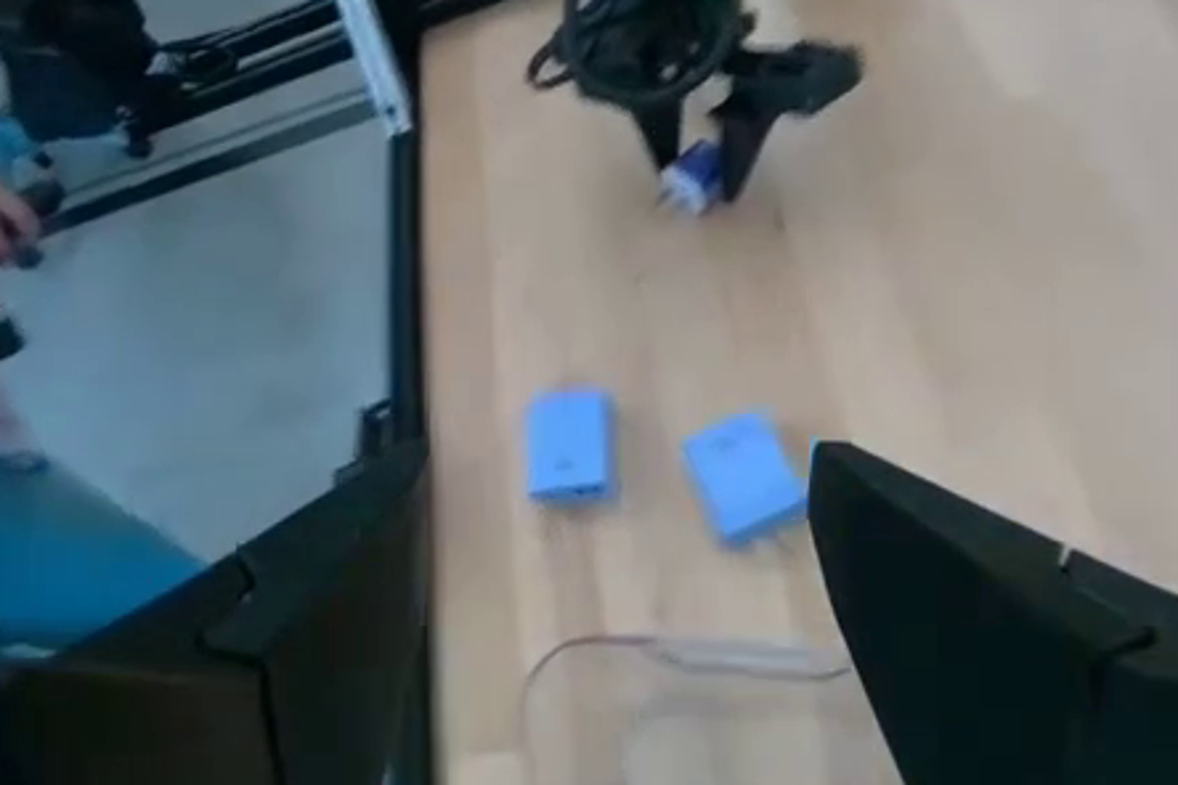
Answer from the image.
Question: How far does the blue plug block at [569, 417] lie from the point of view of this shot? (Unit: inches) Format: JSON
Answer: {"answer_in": 18.6}

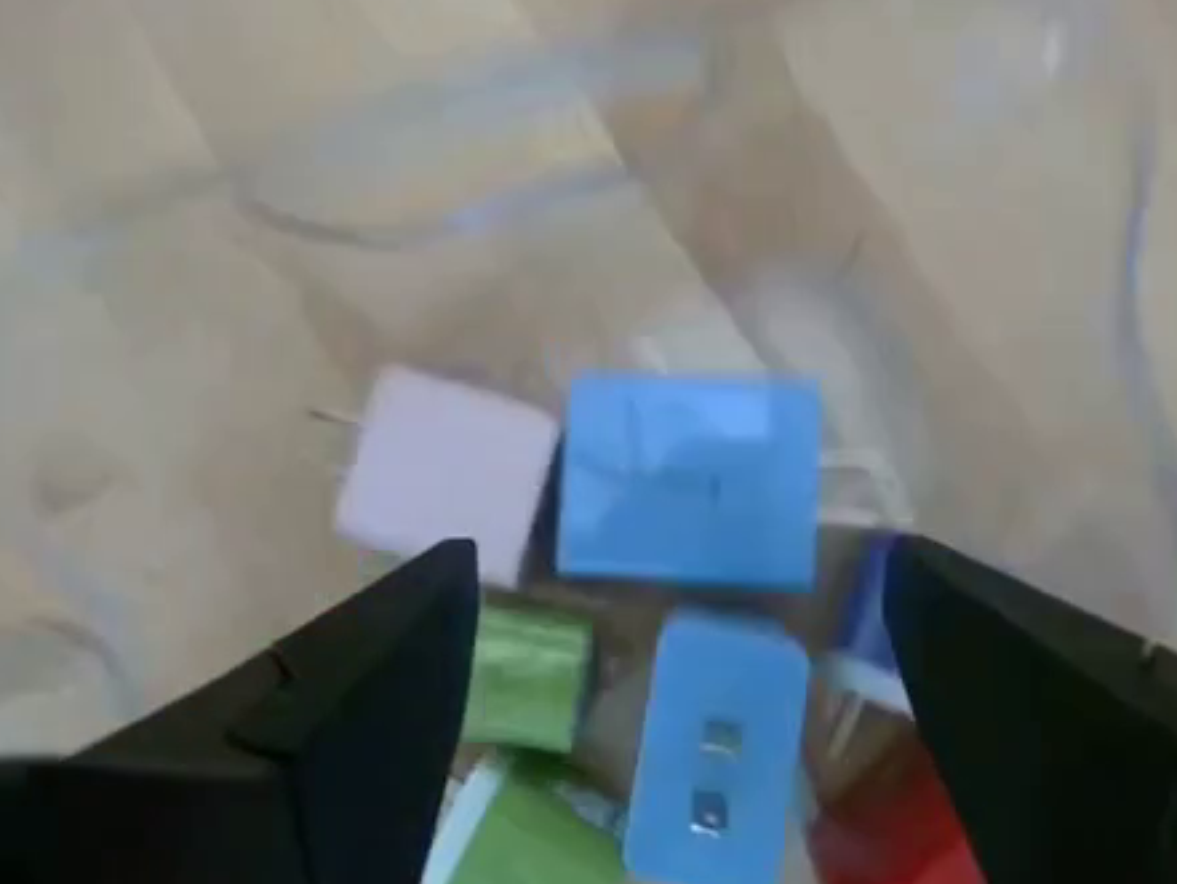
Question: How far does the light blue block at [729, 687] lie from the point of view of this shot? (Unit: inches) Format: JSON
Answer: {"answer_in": 5.7}

